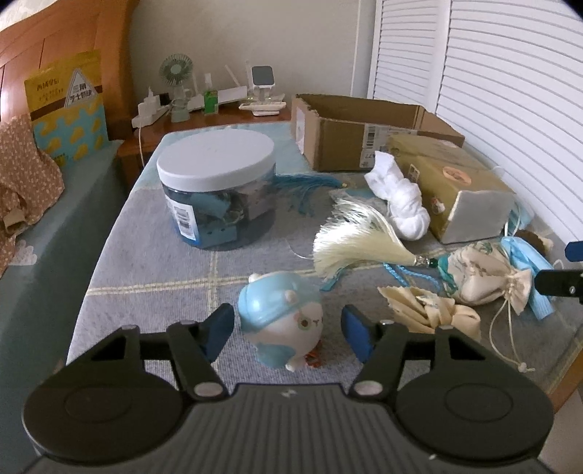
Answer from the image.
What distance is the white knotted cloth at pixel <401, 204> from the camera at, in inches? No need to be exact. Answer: About 8in
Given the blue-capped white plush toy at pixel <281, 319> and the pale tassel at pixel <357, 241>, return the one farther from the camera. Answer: The pale tassel
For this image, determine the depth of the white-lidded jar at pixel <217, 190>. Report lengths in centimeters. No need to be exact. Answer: About 18cm
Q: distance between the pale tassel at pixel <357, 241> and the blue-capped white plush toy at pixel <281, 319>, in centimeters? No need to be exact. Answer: About 11cm
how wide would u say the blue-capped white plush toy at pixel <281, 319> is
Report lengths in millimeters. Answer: About 43mm
